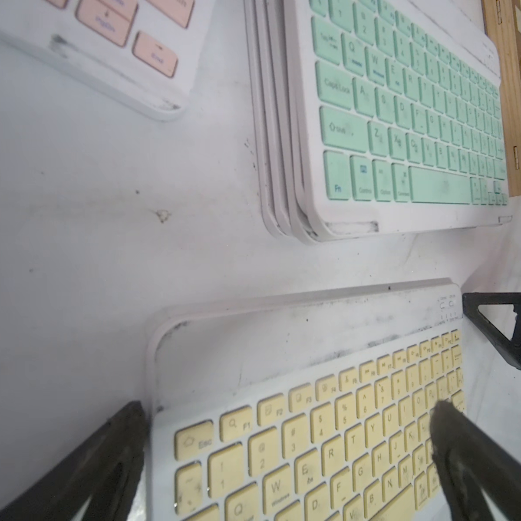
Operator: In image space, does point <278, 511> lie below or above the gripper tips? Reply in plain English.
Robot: In the image, point <278, 511> is below the gripper tips.
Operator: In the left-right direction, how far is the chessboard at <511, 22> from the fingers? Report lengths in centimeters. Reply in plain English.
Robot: The TCP must translate sideways to align with the chessboard at <511, 22>, by 24.9 centimeters to the right.
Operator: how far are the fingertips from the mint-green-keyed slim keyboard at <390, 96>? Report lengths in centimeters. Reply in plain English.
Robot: Right now, the mint-green-keyed slim keyboard at <390, 96> is 14.4 centimeters from the gripper tips.
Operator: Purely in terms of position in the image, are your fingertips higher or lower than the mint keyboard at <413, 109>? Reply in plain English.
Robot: In the image, the fingertips appear lower than the mint keyboard at <413, 109>.
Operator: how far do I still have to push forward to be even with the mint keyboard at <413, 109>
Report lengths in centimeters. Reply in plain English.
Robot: The forward distance from the fingertips along the approach axis to the mint keyboard at <413, 109> is 11.6 centimeters.
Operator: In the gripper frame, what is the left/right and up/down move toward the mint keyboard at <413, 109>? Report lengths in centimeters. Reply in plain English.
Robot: To center the mint keyboard at <413, 109> on the tool axis, the gripper moves 6.8 centimeters to the right and 8.2 centimeters up.
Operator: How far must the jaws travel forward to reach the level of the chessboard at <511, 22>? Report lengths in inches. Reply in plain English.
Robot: Projected onto the approach axis, the distance from the fingertips to the chessboard at <511, 22> comes to 13.3 inches.
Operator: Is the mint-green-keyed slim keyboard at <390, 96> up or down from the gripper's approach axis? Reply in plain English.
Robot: For pointing at the mint-green-keyed slim keyboard at <390, 96>, the required vertical shift in the tool frame is up.
